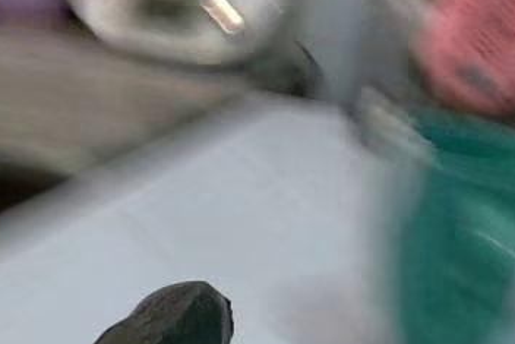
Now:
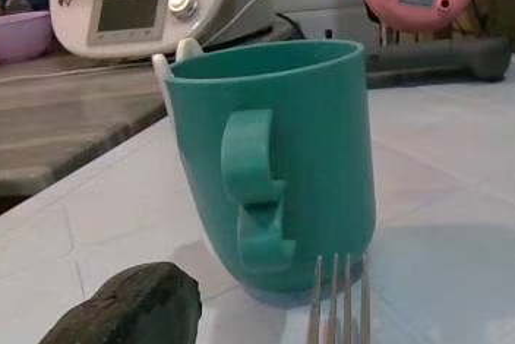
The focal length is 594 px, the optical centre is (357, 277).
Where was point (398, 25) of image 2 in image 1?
[452, 100]
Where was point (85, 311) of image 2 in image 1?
on the gripper
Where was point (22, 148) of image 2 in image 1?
[69, 130]
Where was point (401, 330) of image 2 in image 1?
out of view
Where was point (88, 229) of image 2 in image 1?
[196, 250]
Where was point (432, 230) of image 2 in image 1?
out of view
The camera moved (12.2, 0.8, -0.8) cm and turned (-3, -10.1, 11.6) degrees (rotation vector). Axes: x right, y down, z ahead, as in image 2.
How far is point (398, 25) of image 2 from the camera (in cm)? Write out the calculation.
In image 1: (452, 100)
Lens distortion: small
Corrected for the turn = (452, 100) rotated by (3, 10.1, -11.6) degrees = (522, 30)
Shift in x = 522 - 398 = 124 px
Pixels from centre = 522 - 357 = 165 px
Depth = (focal length * move right - pixels from centre * move ahead) / shift = (594 * 12.2 - 165 * (-0.8)) / 124 = (7246.8 - (-132)) / 124 = 7378.8 / 124 = 59.5 cm
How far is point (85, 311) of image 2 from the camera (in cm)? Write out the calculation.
In image 1: it moves with the camera, so can't triangulate
Estimated depth ≈ 7.8 cm
